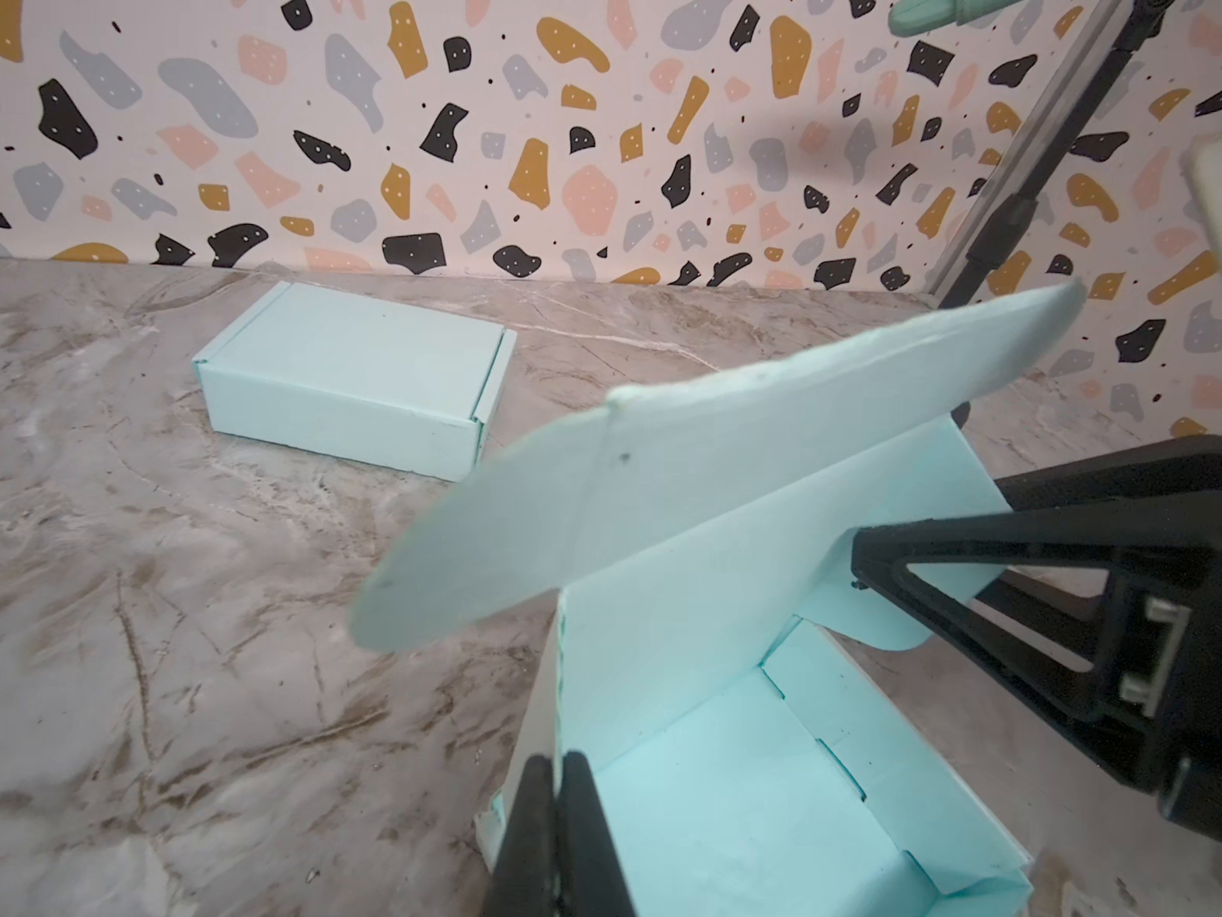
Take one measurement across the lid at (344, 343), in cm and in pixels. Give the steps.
Physical size ≈ 15.0 cm
Edge pixels: (236, 321), (488, 373)
Size in the image = sqrt((488 - 236)^2 + (373 - 321)^2) = 257 px
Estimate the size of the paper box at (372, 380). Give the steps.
Physical size ≈ 15.9 cm
Edge pixels: (207, 346), (494, 406)
Size in the image = sqrt((494 - 207)^2 + (406 - 346)^2) = 293 px
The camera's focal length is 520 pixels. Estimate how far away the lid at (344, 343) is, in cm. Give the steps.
Distance from the camera = focal length * physical size / size in the image = 520 * 15.0 / 257 = 30.4 cm
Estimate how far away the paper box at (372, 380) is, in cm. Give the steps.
Distance from the camera = focal length * physical size / size in the image = 520 * 15.9 / 293 = 28.2 cm
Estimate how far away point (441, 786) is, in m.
0.199
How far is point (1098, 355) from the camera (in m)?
0.561
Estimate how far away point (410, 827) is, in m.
0.188
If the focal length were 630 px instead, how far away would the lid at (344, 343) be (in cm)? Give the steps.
Distance from the camera = focal length * physical size / size in the image = 630 * 15.0 / 257 = 36.8 cm
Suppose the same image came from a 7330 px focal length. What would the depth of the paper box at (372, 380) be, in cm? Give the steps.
Distance from the camera = focal length * physical size / size in the image = 7330 * 15.9 / 293 = 397.8 cm
